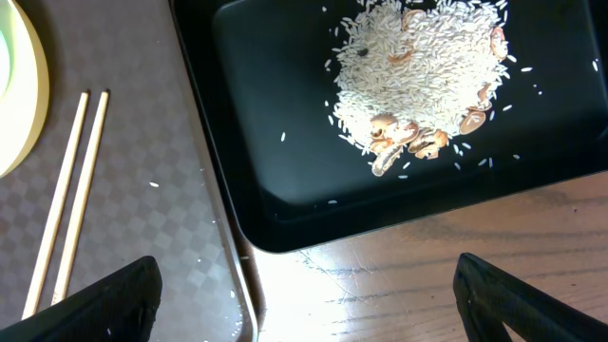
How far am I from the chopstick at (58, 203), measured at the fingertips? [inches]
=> 9.8 in
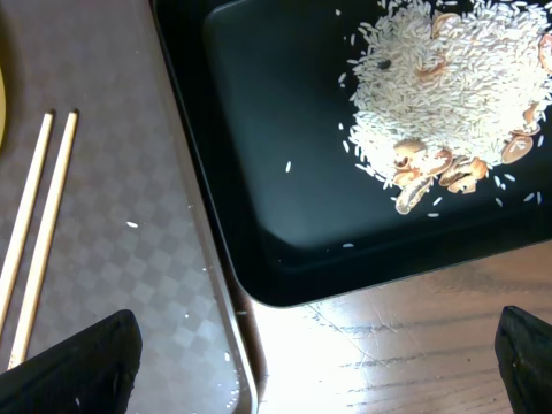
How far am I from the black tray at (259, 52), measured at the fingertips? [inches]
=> 7.3 in
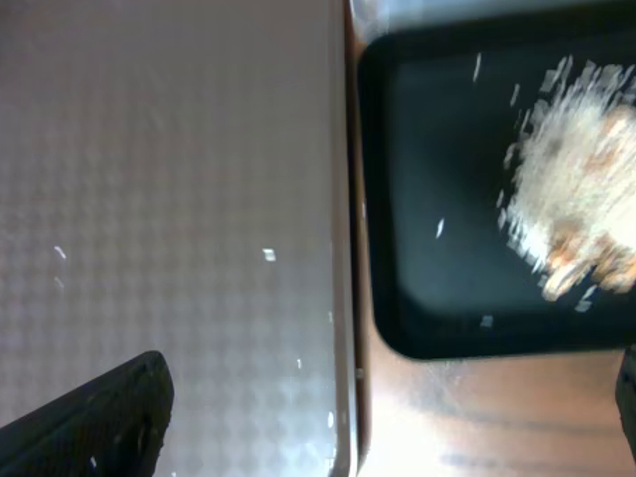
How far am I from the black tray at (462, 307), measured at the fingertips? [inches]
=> 7.0 in
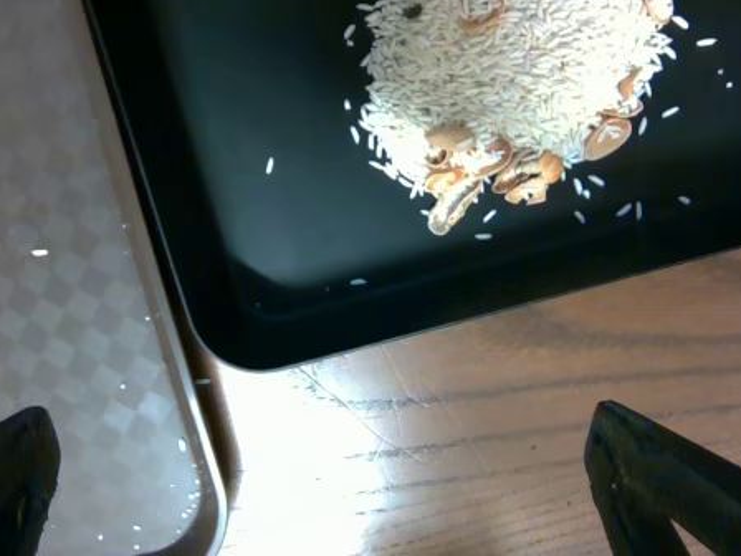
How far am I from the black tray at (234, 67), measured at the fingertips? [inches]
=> 6.7 in
